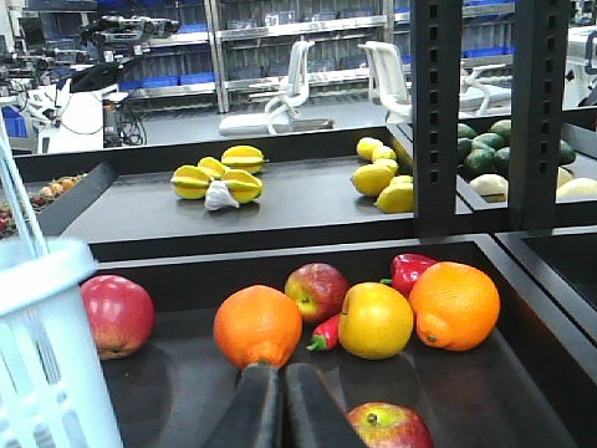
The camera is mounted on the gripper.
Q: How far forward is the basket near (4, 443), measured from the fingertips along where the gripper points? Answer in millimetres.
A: ~179 mm
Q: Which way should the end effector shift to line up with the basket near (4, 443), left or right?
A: left
